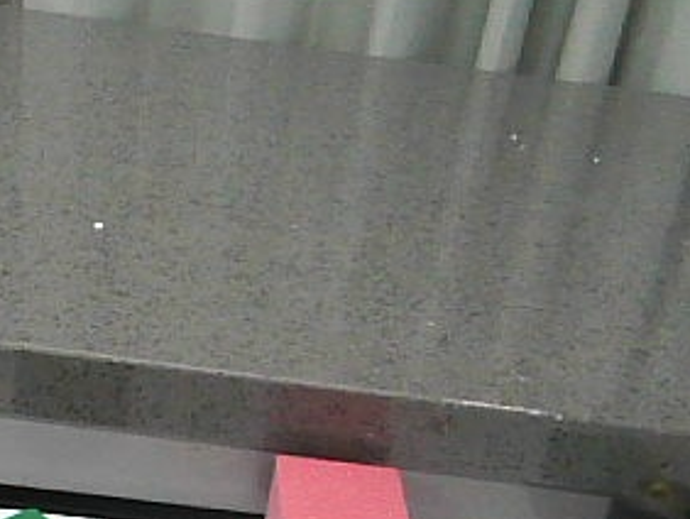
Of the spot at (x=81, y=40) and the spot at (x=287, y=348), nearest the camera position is the spot at (x=287, y=348).
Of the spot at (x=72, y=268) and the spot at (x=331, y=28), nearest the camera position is the spot at (x=72, y=268).
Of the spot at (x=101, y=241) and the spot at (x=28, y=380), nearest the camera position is the spot at (x=28, y=380).
